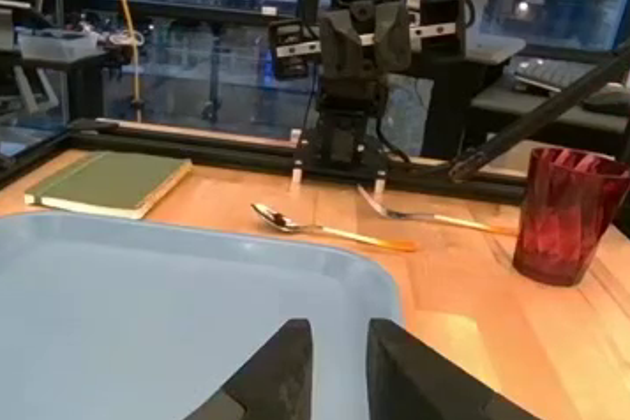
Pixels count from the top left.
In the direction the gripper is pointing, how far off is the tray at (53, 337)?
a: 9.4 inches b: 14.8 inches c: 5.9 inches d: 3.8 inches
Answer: a: 9.4 inches
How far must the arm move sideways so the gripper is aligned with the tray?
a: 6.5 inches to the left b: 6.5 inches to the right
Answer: a: 6.5 inches to the left
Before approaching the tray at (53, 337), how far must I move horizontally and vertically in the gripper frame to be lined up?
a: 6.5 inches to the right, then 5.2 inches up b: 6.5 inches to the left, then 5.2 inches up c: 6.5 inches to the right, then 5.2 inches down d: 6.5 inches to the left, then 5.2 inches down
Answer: d: 6.5 inches to the left, then 5.2 inches down
